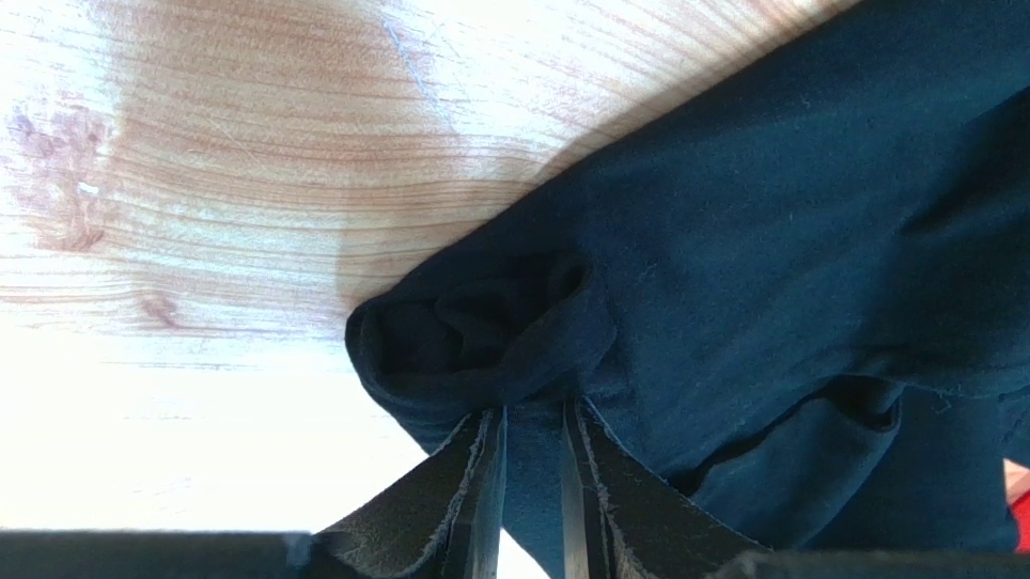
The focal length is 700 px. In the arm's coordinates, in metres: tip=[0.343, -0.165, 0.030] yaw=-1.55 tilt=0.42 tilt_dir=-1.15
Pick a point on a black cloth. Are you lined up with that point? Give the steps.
Black cloth: pixel (885, 244)
Spot straight below the gripper: (530, 404)
Error right in the picture: about 0.111 m
Error up in the picture: about 0.004 m
Picture right, in the arm's axes = (cos(yaw), sin(yaw)) = (cos(-1.55), sin(-1.55)) = (0.021, -1.000)
Picture up, in the arm's axes = (-sin(yaw), cos(yaw)) = (1.000, 0.021)
Move = error right * picture right + error up * picture up = 0.111 * (0.021, -1.000) + 0.004 * (1.000, 0.021) = (0.006, -0.111) m
Goal = tip + move = (0.343, -0.165) + (0.006, -0.111) = (0.349, -0.276) m
Distance to move = sqrt(0.006^2 + (-0.111)^2) = 0.111 m
Lined up (within 0.02 m)? 0.111 >= 0.02, so no
